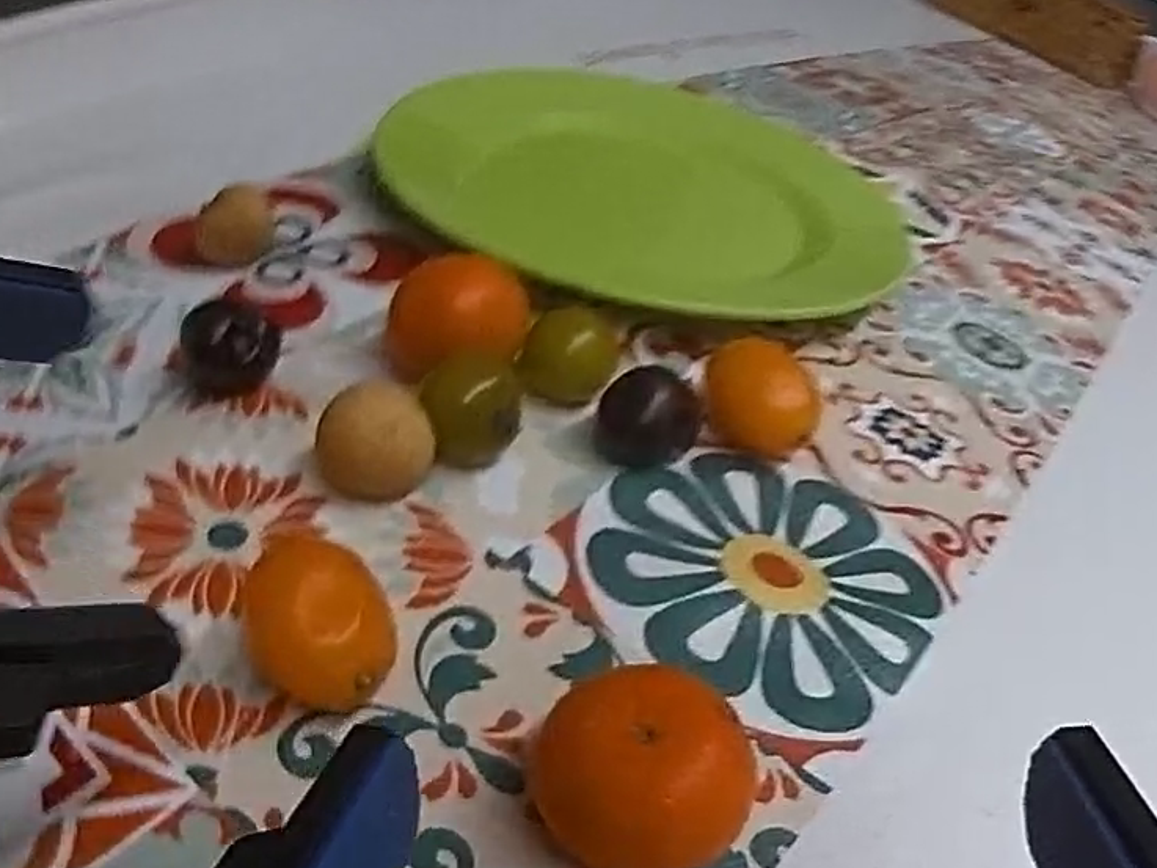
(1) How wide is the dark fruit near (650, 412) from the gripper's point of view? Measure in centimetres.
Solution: 2.9 centimetres
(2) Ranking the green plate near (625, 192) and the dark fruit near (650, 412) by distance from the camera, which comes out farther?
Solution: the green plate
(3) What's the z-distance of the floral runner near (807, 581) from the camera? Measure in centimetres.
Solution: 24.5 centimetres
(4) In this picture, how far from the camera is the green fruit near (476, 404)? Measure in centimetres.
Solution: 23.1 centimetres
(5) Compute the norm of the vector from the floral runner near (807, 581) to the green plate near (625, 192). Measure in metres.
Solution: 0.209 metres
